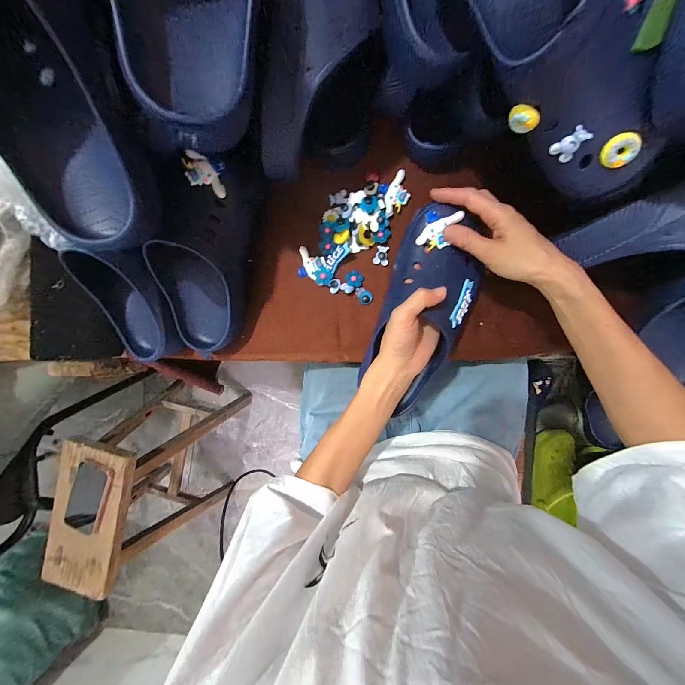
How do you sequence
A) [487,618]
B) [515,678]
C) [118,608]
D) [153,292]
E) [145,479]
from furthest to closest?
1. [118,608]
2. [145,479]
3. [153,292]
4. [487,618]
5. [515,678]

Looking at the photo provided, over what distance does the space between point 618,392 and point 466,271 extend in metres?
0.192

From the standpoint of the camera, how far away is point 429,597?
205 millimetres

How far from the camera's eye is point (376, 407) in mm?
334

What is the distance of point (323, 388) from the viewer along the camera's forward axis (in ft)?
1.739

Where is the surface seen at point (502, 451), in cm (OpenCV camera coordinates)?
(26.2, 17.9, 47.3)

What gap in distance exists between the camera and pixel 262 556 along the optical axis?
25.8 centimetres

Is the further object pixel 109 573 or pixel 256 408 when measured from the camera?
pixel 256 408

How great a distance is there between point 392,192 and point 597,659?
1.520 feet

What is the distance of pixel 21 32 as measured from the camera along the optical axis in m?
0.204

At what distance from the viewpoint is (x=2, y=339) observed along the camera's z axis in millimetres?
489

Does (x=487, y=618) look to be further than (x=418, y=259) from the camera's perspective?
No

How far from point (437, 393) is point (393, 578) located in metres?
0.326

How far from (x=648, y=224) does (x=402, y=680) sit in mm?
412

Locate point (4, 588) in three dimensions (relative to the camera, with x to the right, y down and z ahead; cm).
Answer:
(-136.7, 99.6, 116.8)

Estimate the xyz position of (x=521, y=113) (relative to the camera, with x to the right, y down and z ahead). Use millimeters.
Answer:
(146, -186, 235)

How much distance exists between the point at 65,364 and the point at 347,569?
0.593 m

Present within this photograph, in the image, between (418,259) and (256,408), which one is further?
(256,408)

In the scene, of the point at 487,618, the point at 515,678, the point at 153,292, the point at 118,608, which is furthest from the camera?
the point at 118,608

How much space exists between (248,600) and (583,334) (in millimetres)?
386

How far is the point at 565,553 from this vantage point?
0.840 feet

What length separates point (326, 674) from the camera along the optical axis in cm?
16.9

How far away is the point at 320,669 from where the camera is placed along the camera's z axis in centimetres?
16.9
